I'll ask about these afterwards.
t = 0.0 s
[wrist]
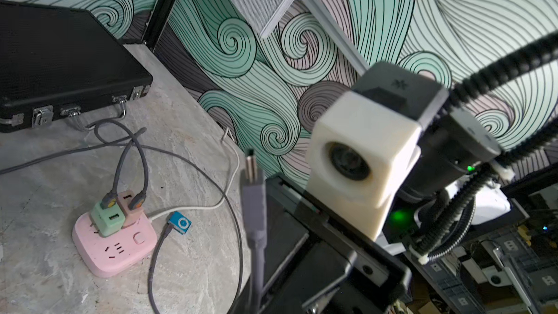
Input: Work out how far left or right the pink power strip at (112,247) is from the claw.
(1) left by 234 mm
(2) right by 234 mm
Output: 1
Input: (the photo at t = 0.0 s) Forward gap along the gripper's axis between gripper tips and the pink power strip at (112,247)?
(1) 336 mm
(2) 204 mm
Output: 2
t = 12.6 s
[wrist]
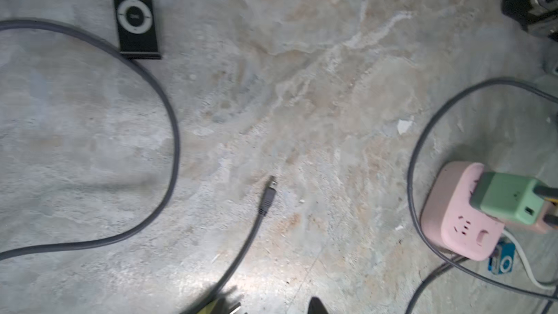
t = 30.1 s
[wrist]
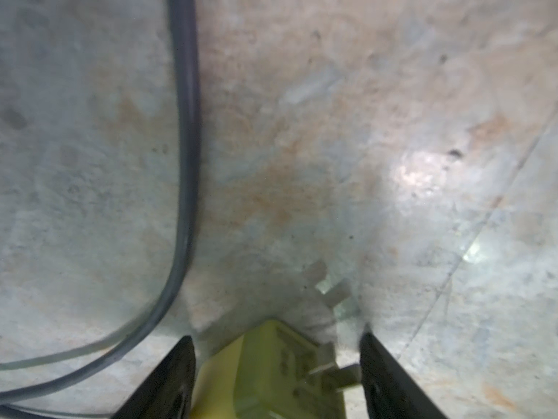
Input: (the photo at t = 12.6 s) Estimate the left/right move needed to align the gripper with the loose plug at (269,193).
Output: right by 2 mm
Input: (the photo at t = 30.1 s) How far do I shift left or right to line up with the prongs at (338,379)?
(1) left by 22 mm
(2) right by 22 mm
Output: 2
